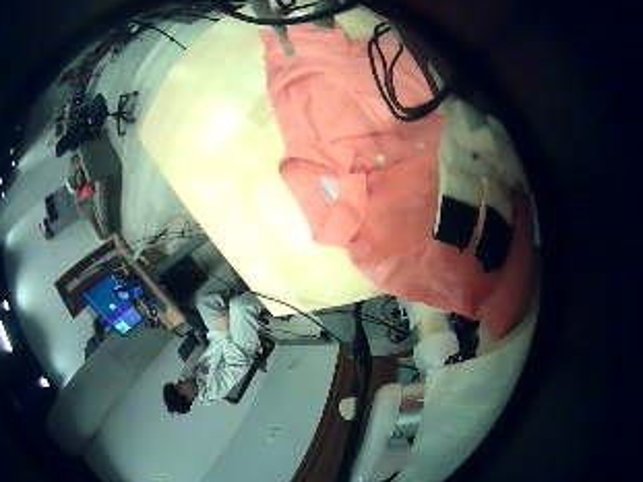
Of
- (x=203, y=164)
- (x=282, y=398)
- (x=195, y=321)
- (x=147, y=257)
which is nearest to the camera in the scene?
(x=203, y=164)

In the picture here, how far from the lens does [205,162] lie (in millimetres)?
266

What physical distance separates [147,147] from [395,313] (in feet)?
2.972

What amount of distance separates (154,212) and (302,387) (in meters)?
2.915

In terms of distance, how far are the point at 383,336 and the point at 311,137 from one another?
78.8 centimetres

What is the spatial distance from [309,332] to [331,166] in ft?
6.134

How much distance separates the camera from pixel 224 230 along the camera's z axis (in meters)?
0.342

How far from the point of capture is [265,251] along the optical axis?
35.3cm

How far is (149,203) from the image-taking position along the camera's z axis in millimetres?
1237

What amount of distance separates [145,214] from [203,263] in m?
1.380

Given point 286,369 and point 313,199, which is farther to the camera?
point 286,369

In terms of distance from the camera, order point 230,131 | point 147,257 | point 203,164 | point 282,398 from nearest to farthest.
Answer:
point 230,131 → point 203,164 → point 282,398 → point 147,257

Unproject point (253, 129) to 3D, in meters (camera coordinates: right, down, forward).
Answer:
(-0.104, -0.212, 0.236)

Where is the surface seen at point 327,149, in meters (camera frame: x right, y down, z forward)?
(0.018, -0.144, 0.239)

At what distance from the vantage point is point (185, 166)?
0.270m

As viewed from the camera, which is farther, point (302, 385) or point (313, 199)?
point (302, 385)

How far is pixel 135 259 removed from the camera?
457 mm

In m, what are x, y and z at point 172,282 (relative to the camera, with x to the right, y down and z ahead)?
(-1.715, 0.447, 1.203)

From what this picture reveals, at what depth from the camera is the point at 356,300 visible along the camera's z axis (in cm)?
37.5

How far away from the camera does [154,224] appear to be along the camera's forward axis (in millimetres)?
1368

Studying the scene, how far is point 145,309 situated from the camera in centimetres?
85.0

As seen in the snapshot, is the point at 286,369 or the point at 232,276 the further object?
the point at 286,369

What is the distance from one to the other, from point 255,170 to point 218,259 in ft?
5.058
